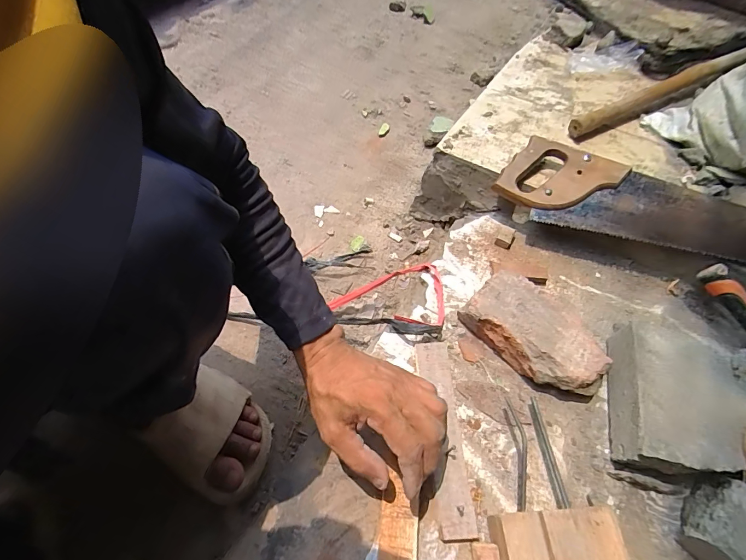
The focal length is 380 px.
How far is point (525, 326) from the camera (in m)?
0.439
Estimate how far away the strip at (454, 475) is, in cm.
41.6
